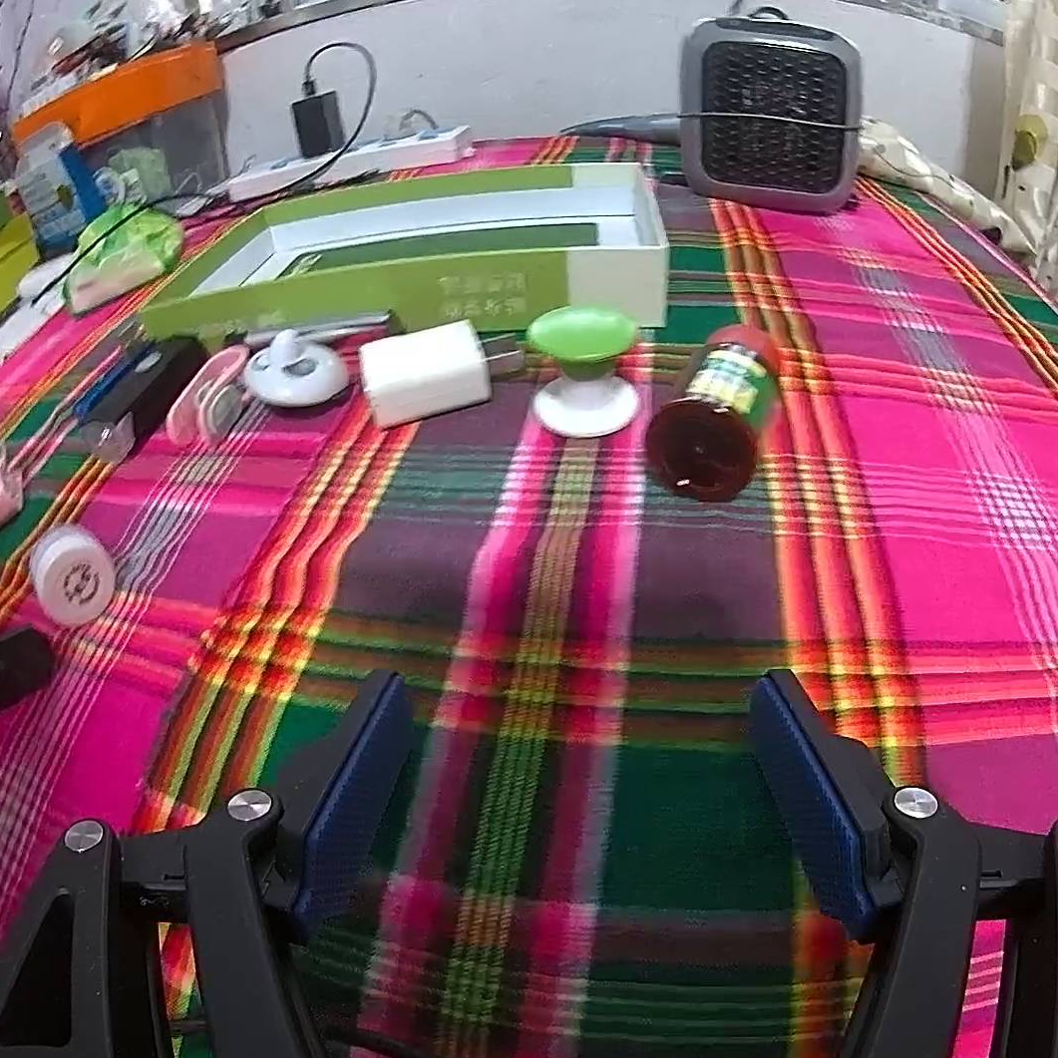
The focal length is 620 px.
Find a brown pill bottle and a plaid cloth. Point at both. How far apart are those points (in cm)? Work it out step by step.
Brown pill bottle: at (705, 438), depth ≈ 15.2 cm
Plaid cloth: at (976, 545), depth ≈ 14.8 cm
Gap across the image ≈ 8.6 cm
Depth gap = 15.2 - 14.8 = 0.4 cm
Total distance = sqrt(gap across the image^2 + depth gap^2) = sqrt(8.6^2 + 0.4^2) = 8.6 cm
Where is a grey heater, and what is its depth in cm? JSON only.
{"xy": [771, 96], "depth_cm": 29.3}
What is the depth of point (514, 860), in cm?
10.3
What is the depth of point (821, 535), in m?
0.155
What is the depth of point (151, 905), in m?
0.056
